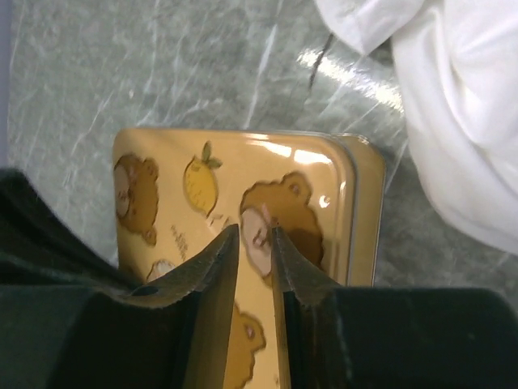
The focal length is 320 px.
Report the distance the white bag at (456, 46) lies ahead of the fingertips along the gripper's heading. Answer in centimeters. 4.8 centimetres
In this picture, the white bag at (456, 46) is left of the gripper or right? right
